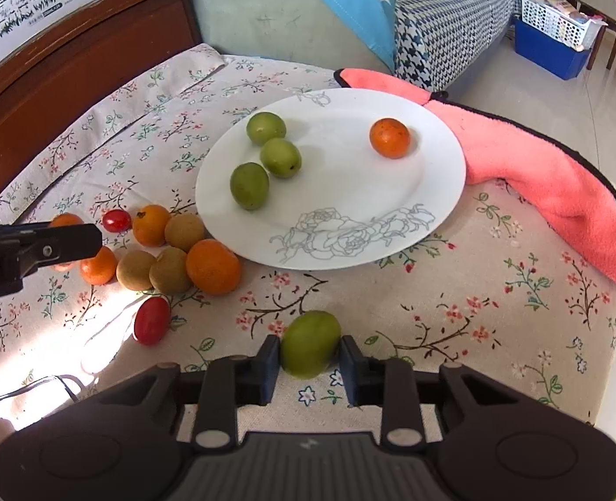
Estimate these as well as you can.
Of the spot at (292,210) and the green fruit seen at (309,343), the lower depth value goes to the green fruit seen at (309,343).
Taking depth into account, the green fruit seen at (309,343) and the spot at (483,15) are 106.4 cm apart.
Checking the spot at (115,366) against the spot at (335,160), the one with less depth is the spot at (115,366).
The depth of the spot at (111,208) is 25.8 cm.
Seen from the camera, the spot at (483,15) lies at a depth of 67.8 cm.
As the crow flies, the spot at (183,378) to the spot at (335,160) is 20.3 cm.
